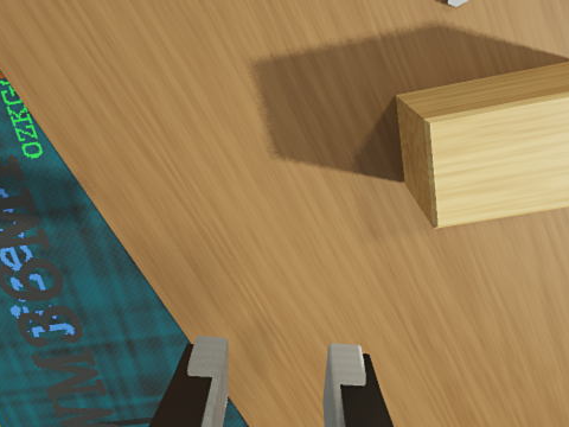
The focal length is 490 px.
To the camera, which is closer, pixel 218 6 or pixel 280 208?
pixel 218 6

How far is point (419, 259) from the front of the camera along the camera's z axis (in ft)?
0.506

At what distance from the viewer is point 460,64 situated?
0.132 meters

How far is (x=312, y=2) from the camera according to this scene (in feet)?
0.415

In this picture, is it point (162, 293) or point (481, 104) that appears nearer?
point (481, 104)

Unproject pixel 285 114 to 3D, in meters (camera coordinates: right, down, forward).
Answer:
(0.000, -0.028, 0.138)

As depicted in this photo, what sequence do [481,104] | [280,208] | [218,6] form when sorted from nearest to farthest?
[481,104], [218,6], [280,208]

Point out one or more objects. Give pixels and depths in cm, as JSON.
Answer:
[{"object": "block", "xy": [528, 141], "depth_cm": 10.6}]

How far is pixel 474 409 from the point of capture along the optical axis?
0.177 metres

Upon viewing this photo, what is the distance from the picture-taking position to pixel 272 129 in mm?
139

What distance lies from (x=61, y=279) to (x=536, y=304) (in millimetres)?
155

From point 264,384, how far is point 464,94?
0.383ft

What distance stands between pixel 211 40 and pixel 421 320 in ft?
0.358

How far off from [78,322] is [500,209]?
137mm

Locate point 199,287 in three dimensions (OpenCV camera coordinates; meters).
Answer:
(-0.028, 0.024, 0.160)

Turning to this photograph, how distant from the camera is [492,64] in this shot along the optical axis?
5.18 inches

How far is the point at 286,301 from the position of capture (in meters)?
0.161

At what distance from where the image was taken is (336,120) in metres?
0.138
